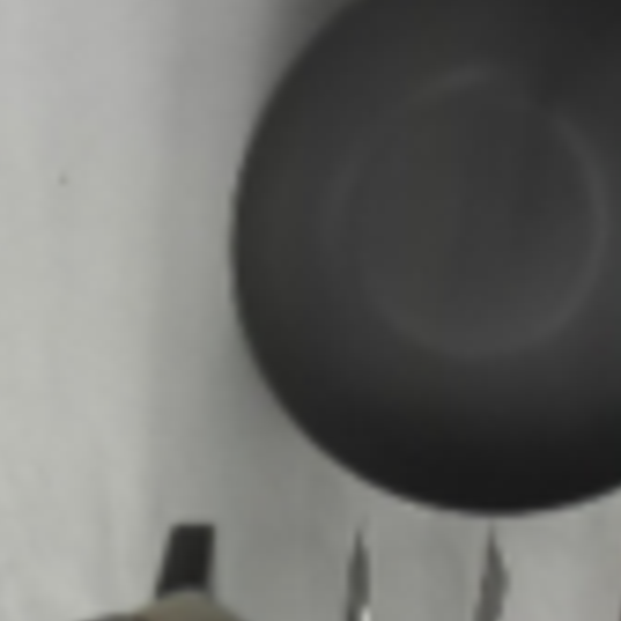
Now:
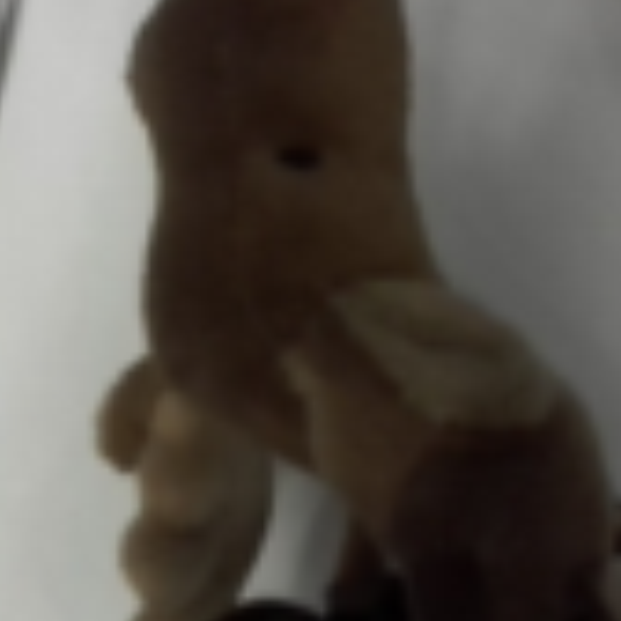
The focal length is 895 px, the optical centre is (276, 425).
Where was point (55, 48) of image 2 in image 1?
[514, 580]
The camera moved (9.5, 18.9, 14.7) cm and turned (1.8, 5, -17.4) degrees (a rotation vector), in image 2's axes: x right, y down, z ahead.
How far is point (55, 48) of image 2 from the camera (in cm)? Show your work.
In image 1: (514, 580)
Lens distortion: small
Corrected for the turn = (514, 580) rotated by (-1.8, -5, 17.4) degrees = (374, 658)
Parallax in y = 658 − 48 = 610 px
Pixels from centre = 658 − 425 = 233 px
Depth = (focal length × move down − pixels from centre × move ahead) / parallax = (895 × 18.9 − 233 × 14.7) / 610 = (16915.5 − 3425.1) / 610 = 13490.4 / 610 = 22.1 cm
